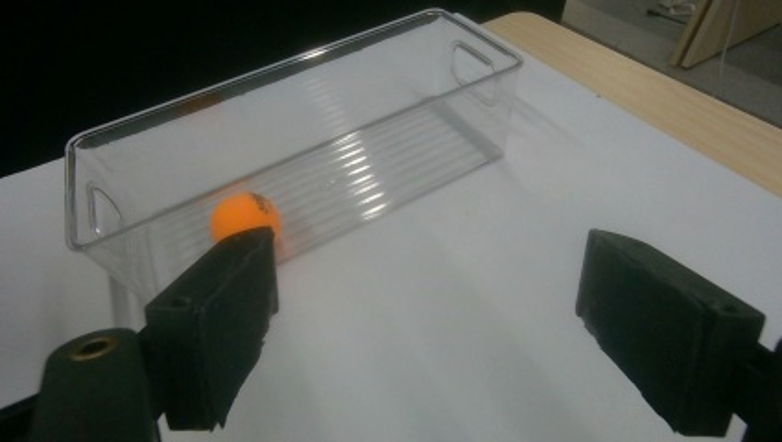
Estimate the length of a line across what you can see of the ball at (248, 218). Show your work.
Real size ≈ 3.7 cm
Edges: (213, 215), (281, 221)
Size in pixels = √((281 - 213)² + (221 - 215)²) = 68 px
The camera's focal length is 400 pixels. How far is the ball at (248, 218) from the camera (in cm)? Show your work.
Distance = focal length · real size / size in pixels = 400 · 3.7 / 68 = 21.8 cm
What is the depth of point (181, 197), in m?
0.290
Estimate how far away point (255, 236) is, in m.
0.086
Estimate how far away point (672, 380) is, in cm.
7.0
